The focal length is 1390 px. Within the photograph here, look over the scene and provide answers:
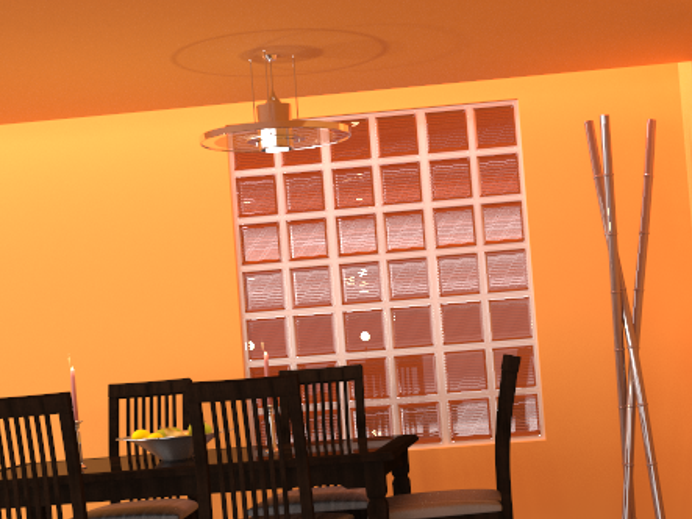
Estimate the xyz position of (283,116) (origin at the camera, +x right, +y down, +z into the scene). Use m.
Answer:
(-0.18, -0.41, 4.00)

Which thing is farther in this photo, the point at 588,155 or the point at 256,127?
the point at 588,155

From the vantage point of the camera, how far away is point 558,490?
16.2 feet

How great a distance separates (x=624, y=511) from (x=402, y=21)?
6.23 ft

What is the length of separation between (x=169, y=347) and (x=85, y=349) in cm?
32

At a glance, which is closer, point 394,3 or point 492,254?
point 394,3

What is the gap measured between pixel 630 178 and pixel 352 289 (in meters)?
1.09

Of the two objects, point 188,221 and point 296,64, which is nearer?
point 296,64

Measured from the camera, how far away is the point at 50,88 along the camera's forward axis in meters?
4.31

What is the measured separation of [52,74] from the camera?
13.5ft

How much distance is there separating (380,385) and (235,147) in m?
1.31

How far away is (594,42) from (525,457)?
159cm

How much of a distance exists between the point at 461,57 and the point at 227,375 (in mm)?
1591

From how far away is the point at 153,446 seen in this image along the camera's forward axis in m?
3.96

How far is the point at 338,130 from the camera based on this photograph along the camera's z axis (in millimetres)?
3944

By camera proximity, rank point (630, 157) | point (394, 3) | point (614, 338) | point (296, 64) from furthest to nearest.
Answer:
point (630, 157) > point (614, 338) > point (296, 64) > point (394, 3)

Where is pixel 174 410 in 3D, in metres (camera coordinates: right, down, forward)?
(-0.57, 0.50, 4.65)

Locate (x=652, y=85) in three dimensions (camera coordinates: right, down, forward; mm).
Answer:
(1109, -632, 4968)

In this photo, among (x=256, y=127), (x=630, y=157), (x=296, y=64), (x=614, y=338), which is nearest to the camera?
(x=256, y=127)

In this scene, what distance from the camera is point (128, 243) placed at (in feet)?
17.1

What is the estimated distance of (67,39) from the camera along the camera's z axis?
146 inches

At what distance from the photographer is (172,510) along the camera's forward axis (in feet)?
14.0

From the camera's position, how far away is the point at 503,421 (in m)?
3.79
